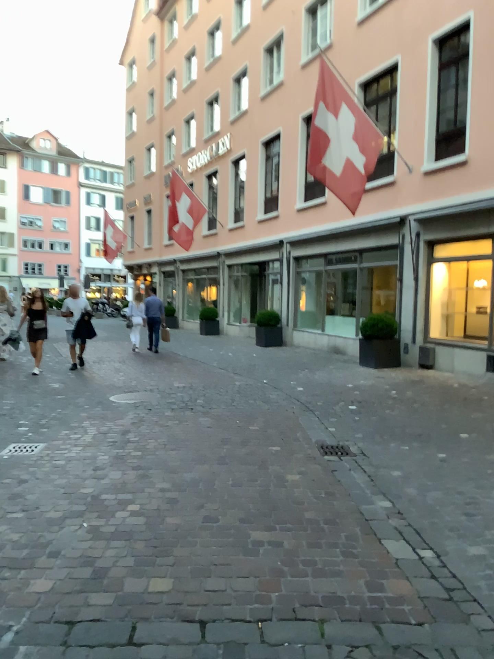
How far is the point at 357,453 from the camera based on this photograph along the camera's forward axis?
15.5 ft

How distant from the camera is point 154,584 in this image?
2520 mm

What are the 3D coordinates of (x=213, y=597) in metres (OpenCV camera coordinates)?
(-0.14, 1.22, 2.43)

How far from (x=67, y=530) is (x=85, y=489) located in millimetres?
675

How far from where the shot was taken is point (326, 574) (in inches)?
105

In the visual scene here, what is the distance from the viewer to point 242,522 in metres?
3.22

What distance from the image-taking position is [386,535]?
3.12m

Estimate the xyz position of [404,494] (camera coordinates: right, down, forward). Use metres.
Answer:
(1.09, 1.19, 3.77)

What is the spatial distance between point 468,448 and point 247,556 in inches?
111

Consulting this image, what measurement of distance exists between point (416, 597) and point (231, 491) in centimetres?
153

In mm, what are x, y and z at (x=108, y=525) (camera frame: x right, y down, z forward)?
(-799, 1174, 3160)

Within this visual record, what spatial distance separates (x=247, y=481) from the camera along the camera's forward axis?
3.96m

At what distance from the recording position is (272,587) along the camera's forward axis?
2.52m

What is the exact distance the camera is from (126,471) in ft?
13.6

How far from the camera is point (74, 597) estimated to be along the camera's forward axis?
241cm
